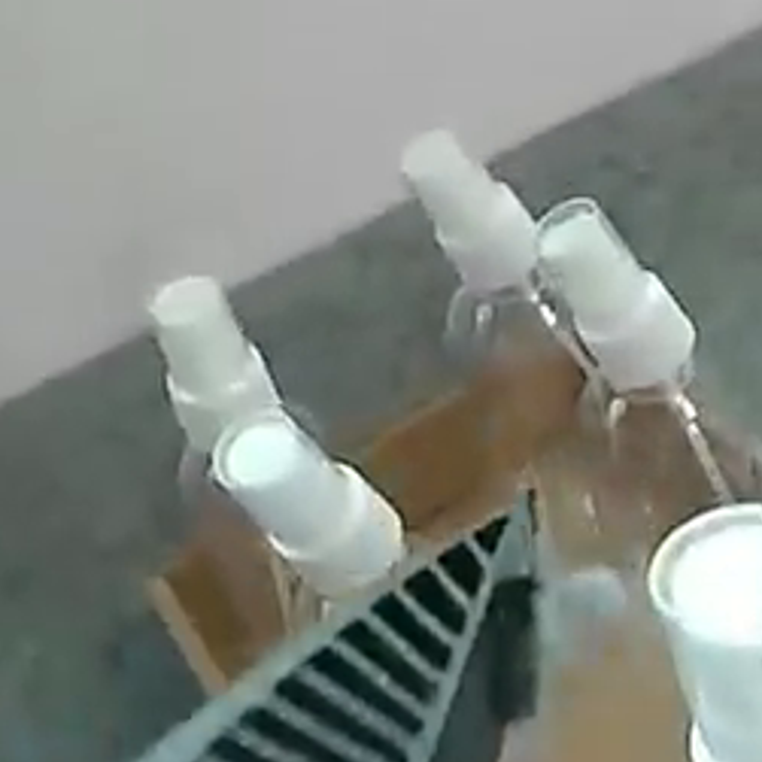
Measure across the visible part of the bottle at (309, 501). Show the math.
Real span ~ 2.1 cm
Endpoints: (267, 533), (354, 468)
Apparent span = sqrt((354 - 267)**2 + (533 - 468)**2) = 109 px
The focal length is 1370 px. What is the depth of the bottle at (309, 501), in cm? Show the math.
Depth = focal length * real span / apparent span = 1370 * 2.1 / 109 = 26.4 cm
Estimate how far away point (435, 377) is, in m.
0.463
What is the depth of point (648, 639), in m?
0.380
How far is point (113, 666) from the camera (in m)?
0.397
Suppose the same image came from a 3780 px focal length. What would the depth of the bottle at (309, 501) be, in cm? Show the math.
Depth = focal length * real span / apparent span = 3780 * 2.1 / 109 = 72.8 cm
